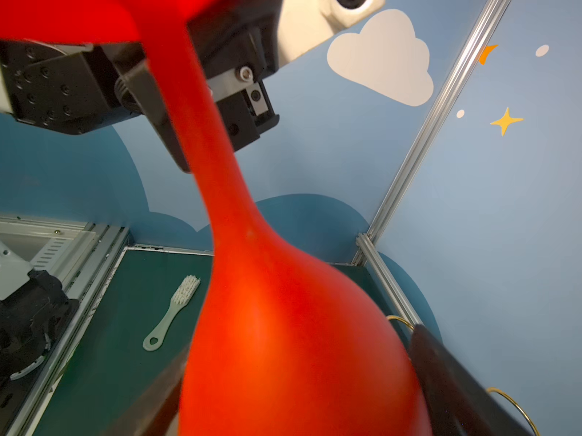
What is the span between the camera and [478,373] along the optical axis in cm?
50.5

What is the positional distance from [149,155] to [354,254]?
2.255 ft

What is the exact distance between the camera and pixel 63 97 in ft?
0.619

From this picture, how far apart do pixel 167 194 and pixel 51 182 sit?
0.239 meters

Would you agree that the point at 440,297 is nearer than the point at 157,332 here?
No

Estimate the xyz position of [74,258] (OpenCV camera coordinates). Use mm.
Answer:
(-468, 79, 575)

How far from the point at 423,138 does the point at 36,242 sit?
986 mm

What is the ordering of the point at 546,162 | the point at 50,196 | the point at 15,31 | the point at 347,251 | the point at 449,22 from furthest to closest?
1. the point at 347,251
2. the point at 50,196
3. the point at 449,22
4. the point at 546,162
5. the point at 15,31

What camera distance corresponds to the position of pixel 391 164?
0.717m

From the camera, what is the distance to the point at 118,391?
0.426 m

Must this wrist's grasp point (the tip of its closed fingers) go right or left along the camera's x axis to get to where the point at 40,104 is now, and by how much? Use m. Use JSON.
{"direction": "left", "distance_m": 0.197}

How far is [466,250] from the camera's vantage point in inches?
21.55

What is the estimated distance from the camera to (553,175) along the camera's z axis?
1.336 feet

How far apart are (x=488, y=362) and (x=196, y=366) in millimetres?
645

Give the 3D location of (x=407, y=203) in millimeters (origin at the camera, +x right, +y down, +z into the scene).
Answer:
(361, -45, 729)

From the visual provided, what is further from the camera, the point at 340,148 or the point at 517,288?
the point at 340,148

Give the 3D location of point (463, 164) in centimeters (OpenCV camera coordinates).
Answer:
(42.7, -12.3, 56.9)

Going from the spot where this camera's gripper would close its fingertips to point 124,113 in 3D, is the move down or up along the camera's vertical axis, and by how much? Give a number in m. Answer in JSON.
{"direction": "up", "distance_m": 0.120}

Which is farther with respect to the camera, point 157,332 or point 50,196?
point 50,196

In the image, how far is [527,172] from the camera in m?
0.446

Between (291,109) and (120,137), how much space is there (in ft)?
1.283

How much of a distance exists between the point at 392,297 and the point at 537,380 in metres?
0.319

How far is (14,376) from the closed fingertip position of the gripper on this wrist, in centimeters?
52.0

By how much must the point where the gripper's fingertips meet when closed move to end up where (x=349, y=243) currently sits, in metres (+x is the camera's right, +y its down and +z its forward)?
(0.202, 0.035, 0.754)

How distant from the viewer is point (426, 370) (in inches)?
3.18

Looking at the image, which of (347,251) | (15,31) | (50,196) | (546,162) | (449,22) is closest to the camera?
(15,31)

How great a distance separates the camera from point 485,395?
63 millimetres
